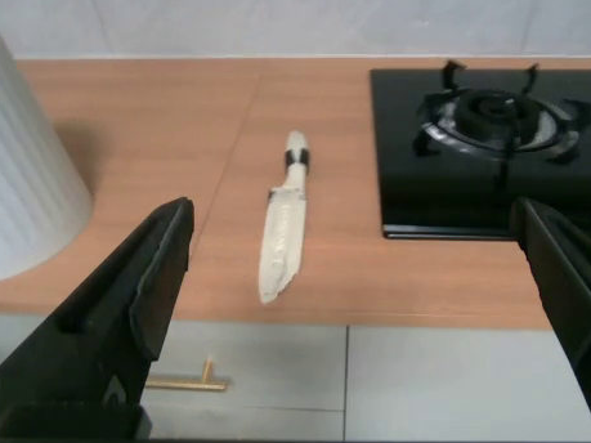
Query: I'm trying to figure out if the point at (160, 156) or the point at (198, 17) is closer to the camera. Which?
Result: the point at (160, 156)
Query: Check whether the distance from the camera to the point at (399, 215) is below 23 cm. Yes or no?
Result: no
Query: Looking at this photo, what's the depth of the point at (506, 241)? Roughly is fine.
Result: 40 cm
Query: How far away from the viewer does the point at (246, 295) sit? Roughly is fine.
Result: 38 cm
